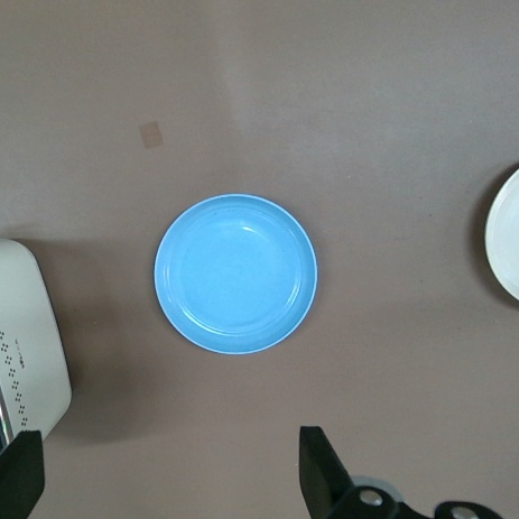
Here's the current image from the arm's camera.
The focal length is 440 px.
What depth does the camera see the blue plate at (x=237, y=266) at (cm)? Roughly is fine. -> 55 centimeters
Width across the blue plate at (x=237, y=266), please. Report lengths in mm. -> 197 millimeters
